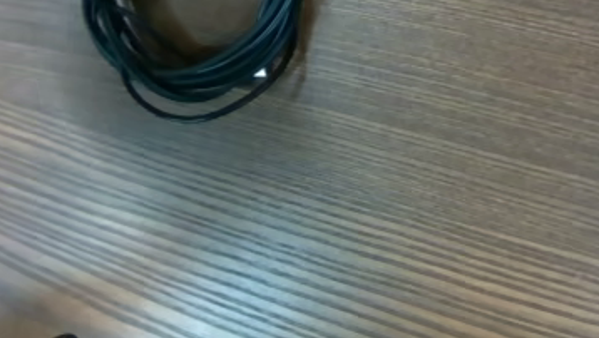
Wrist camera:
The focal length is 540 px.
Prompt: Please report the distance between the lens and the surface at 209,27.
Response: The surface at 209,27 sits about 28.5 cm away.

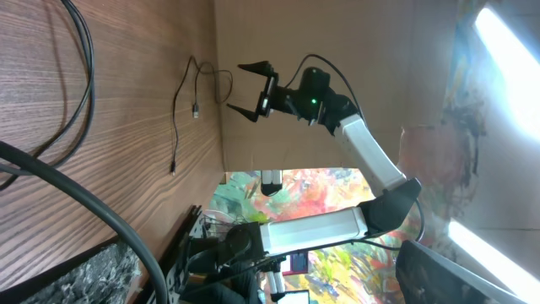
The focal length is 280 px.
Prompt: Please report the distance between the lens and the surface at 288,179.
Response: The surface at 288,179 sits about 253.1 cm away.

